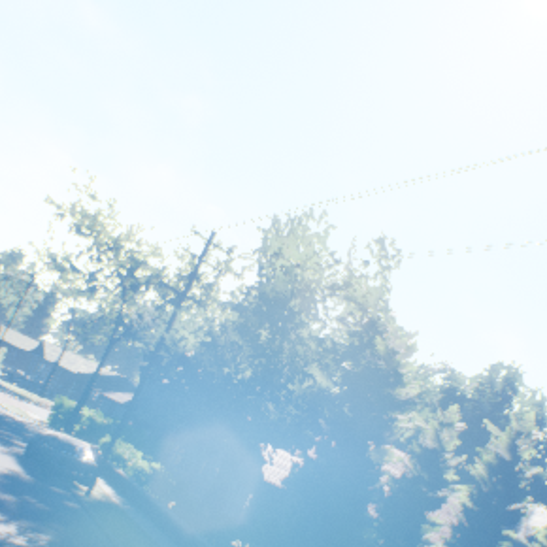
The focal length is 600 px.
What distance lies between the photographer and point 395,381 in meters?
21.2

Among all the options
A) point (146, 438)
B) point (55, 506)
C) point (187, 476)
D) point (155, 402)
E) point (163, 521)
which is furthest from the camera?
point (155, 402)

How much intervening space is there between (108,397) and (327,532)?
48.5 m

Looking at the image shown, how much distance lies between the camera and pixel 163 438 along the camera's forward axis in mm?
48826

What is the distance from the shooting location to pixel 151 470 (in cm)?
2844

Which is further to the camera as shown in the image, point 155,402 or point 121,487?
point 155,402

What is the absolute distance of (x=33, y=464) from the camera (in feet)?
83.0

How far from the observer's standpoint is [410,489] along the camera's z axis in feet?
74.3

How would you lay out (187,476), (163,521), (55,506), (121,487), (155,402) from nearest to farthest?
(55,506) < (163,521) < (121,487) < (187,476) < (155,402)

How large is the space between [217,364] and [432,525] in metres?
10.7

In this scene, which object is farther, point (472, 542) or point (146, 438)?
point (146, 438)

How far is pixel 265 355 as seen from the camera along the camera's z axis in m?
26.0

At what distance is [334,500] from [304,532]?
1.52 meters

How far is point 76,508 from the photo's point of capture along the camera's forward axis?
2054 cm

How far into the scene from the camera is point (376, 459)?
2156cm

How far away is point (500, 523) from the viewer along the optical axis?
24090mm

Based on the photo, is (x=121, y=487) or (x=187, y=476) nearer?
(x=121, y=487)

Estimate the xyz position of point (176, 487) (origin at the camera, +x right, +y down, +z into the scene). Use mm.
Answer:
(-4149, 9342, 24627)

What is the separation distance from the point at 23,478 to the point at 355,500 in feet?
40.6

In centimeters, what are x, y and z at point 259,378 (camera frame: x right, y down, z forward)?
(-57, 452, 2427)

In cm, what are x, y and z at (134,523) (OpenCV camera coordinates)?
(-526, 964, 2165)

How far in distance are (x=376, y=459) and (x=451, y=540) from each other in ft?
25.0

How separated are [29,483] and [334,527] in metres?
11.2
